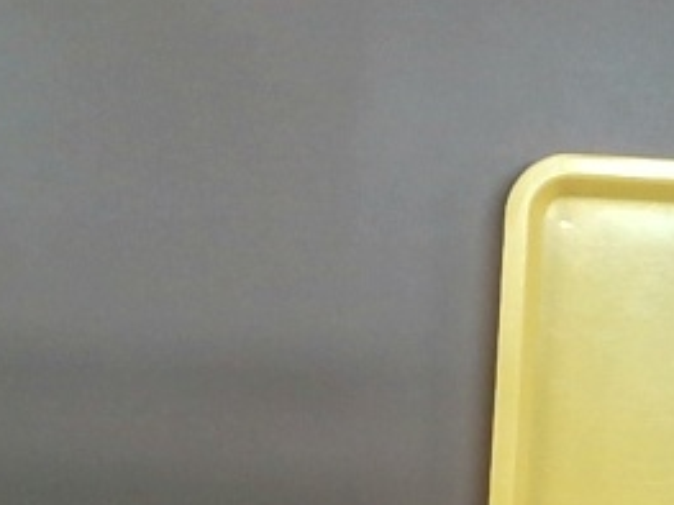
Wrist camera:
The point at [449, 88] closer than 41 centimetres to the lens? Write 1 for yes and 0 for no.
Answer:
0
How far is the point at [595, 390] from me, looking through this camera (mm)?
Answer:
~599 millimetres
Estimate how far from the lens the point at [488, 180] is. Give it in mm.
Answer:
~605 millimetres
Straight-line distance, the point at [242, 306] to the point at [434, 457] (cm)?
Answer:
~15.2 centimetres
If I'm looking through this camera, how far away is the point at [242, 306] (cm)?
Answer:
~62.7 centimetres
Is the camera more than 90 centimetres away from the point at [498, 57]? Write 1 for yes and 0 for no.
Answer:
0
